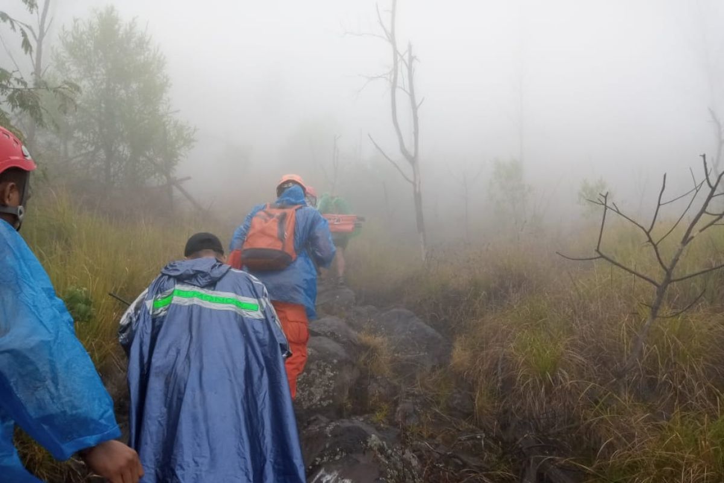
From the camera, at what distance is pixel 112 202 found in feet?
28.6

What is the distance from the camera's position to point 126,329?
209cm

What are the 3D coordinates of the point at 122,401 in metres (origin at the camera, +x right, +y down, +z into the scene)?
(-1.72, 1.15, 2.99)

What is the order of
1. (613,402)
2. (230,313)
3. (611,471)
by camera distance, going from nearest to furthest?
(230,313) < (611,471) < (613,402)

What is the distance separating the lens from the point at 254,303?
207 centimetres

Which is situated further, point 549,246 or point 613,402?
point 549,246

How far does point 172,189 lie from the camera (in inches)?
420

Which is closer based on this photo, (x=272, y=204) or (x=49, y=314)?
(x=49, y=314)

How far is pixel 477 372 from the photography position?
378 centimetres

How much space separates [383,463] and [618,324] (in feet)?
7.30

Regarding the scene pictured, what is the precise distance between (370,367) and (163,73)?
11024 mm

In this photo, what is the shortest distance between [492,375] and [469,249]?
4.83 metres

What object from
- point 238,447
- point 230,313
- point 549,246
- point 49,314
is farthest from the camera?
point 549,246

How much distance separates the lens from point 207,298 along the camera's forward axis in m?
1.99

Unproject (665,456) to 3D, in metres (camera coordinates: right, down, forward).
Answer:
(1.67, 1.18, 2.29)

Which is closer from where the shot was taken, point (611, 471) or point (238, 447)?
point (238, 447)

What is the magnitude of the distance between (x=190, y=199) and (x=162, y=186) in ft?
2.43

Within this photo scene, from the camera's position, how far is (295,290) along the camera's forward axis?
3178 millimetres

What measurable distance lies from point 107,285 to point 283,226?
1680 mm

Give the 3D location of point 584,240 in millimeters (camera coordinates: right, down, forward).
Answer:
(3997, -16, 7449)

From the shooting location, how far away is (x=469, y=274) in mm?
5832

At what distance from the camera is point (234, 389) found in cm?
178

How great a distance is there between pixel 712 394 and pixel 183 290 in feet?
11.2
